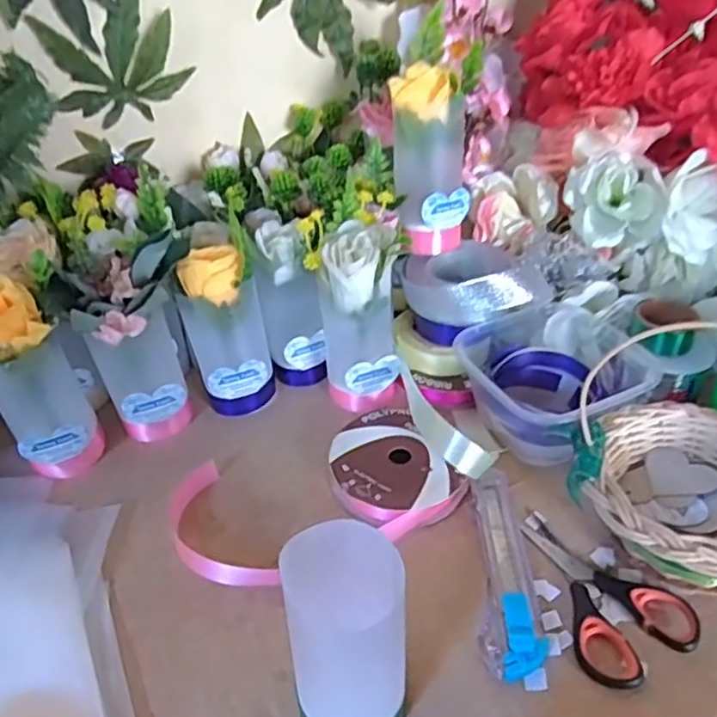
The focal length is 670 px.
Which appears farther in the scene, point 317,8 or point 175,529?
point 317,8

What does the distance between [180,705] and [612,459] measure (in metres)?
0.29

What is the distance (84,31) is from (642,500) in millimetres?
506

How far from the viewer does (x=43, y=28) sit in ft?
1.57

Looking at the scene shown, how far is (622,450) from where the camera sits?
433 mm

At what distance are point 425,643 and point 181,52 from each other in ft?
1.52

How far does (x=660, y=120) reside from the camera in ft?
1.68

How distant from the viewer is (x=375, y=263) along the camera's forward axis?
447 millimetres

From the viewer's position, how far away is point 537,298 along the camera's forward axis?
1.664ft

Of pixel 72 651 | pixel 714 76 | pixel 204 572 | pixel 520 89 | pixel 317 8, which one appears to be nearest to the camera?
pixel 72 651

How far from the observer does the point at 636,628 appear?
0.37 m

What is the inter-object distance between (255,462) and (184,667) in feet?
0.49

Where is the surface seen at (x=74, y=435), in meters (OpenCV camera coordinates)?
(-0.198, 0.054, 0.470)

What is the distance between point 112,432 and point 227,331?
118 millimetres

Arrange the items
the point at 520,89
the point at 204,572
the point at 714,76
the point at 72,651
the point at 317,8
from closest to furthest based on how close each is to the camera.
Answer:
the point at 72,651 → the point at 204,572 → the point at 714,76 → the point at 317,8 → the point at 520,89

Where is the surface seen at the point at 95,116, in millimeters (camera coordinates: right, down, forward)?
(-207, -191, 531)

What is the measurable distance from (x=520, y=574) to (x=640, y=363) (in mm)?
179

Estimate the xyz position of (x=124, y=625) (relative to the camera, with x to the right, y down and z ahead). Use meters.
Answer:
(-0.135, 0.154, 0.388)

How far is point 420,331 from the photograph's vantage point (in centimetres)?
53.6

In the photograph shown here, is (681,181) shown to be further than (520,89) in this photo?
No

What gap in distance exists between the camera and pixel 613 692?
0.35m

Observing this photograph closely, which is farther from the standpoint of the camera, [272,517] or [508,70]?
[508,70]

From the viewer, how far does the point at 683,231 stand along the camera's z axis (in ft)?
1.66
